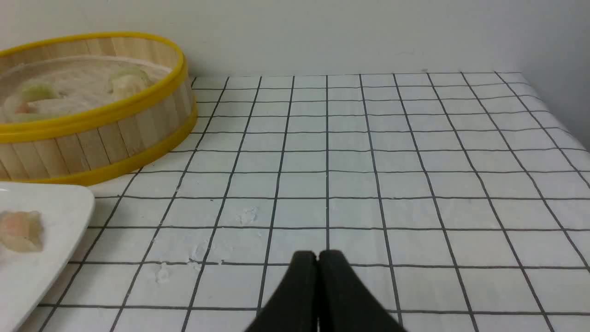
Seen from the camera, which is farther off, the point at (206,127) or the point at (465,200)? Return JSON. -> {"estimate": "point at (206,127)"}
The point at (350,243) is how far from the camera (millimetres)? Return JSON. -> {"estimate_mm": 333}
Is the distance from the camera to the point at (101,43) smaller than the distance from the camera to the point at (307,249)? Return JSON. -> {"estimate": false}
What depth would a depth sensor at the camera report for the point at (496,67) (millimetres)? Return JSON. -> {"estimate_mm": 599}
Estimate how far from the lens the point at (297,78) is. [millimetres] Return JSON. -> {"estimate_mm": 605}
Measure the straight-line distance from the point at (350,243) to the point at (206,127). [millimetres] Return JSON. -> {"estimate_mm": 252}
